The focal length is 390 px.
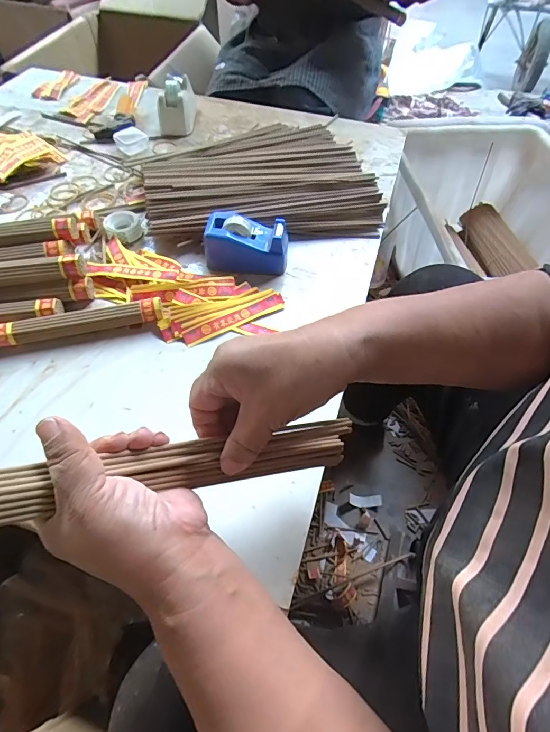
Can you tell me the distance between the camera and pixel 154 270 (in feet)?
1.56

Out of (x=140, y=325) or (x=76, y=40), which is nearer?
(x=140, y=325)

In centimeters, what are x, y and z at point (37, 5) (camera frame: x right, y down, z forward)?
(-91.6, -139.6, 152.4)

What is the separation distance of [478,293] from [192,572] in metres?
0.25

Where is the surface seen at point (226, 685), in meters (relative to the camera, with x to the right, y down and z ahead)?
(-0.024, 0.157, 0.194)

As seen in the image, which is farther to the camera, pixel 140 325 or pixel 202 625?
pixel 140 325

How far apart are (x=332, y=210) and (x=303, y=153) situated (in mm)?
137

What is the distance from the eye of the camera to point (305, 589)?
2.237ft

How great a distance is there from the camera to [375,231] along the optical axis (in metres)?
0.54

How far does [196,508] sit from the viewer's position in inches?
9.17

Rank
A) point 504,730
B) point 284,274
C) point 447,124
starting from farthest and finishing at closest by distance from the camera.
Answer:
1. point 447,124
2. point 284,274
3. point 504,730

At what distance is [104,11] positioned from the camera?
1.11 m

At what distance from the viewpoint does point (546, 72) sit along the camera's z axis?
209.8 centimetres

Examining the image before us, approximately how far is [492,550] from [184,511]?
0.538ft

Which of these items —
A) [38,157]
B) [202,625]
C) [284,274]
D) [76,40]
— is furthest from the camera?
[76,40]

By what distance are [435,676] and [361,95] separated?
1.07m

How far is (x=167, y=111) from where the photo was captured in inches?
26.49

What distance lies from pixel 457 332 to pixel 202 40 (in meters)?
1.14

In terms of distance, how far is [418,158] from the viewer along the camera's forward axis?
1.03m

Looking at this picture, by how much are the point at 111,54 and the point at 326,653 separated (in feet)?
5.11

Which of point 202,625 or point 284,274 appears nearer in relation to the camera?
point 202,625

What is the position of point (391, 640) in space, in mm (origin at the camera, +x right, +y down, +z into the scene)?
(96, 227, 326)

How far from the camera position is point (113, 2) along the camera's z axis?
109.0 centimetres
